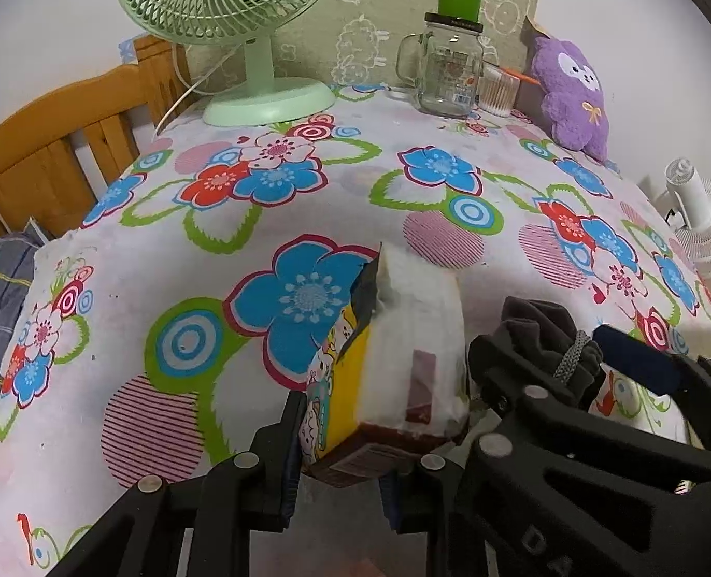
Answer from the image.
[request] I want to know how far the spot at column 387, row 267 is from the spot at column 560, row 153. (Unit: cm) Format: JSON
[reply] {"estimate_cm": 42.6}
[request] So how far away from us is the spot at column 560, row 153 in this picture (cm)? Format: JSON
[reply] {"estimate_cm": 34.2}
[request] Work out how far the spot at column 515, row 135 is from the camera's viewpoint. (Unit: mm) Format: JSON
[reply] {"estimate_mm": 349}
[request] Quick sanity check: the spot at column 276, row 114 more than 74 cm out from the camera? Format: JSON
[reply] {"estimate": false}
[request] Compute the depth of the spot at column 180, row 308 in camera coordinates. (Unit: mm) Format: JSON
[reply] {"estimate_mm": 152}
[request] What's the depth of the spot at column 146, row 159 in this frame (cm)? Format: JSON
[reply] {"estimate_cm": 27.2}
